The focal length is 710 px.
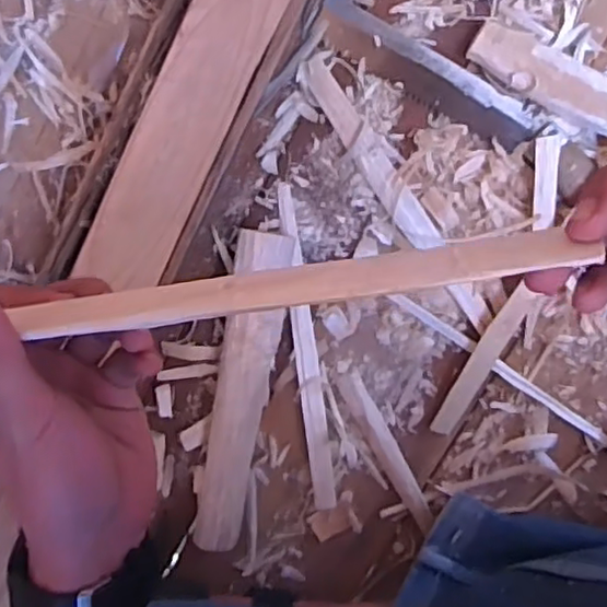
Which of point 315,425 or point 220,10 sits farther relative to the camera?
point 315,425

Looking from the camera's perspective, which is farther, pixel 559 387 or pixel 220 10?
pixel 559 387

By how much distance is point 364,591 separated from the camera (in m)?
0.591

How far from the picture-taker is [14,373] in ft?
0.870

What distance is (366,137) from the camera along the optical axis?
536mm

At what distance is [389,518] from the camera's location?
0.581m

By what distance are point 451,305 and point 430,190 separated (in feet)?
0.296

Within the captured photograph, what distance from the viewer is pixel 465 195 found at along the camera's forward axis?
0.545 m

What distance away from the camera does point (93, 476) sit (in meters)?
0.282

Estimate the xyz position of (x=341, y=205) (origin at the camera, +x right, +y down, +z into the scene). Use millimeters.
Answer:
(29, -76, 551)

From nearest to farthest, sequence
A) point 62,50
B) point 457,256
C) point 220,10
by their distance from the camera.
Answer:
point 457,256 → point 220,10 → point 62,50

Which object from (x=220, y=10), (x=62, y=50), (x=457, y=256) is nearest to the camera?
(x=457, y=256)

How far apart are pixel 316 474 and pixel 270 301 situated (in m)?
0.355

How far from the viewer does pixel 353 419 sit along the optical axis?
1.870 ft

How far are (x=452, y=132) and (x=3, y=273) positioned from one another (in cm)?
36.7

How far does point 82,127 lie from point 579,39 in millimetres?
378

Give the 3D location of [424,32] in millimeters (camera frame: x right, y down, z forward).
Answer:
(90, -202, 532)

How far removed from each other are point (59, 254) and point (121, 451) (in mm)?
245

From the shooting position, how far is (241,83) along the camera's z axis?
0.492 m

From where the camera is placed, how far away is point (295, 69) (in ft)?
1.761

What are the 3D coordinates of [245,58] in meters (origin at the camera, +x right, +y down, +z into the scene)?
(-0.040, -0.170, 0.489)

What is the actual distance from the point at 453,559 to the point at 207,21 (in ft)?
1.403

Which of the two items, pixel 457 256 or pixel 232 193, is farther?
pixel 232 193
